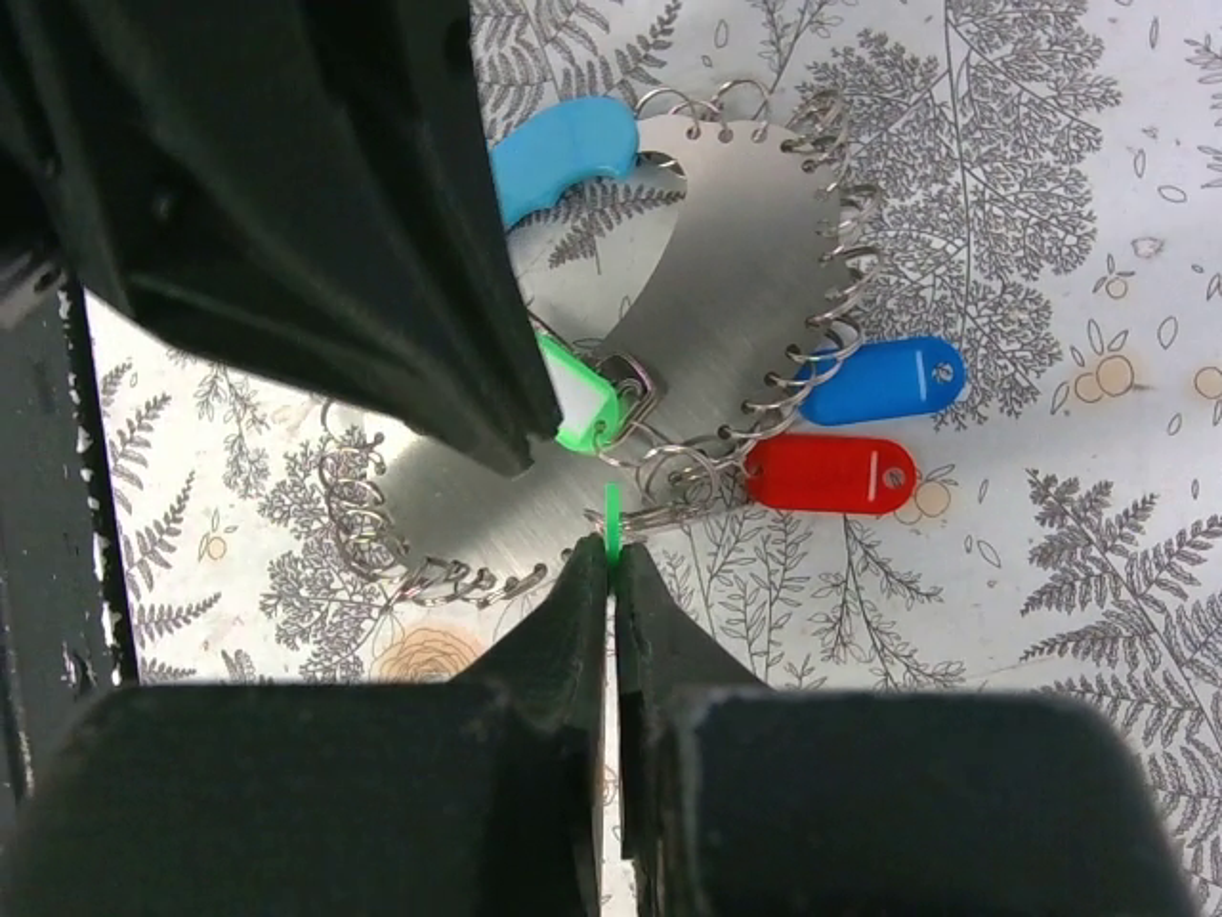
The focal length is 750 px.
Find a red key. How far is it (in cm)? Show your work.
Position in the image: (808, 472)
Opposite edges: (746, 469), (914, 478)
Span in the image = √((914 − 746)² + (478 − 469)²) = 168 px
Physical span ≈ 4.8 cm
Distance = focal length × physical span / span in the image = 750 × 4.8 / 168 = 21.4 cm
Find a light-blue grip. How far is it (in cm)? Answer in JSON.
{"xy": [583, 138], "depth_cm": 22.8}
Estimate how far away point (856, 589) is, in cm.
21.8
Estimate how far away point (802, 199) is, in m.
0.21
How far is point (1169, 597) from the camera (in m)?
0.20
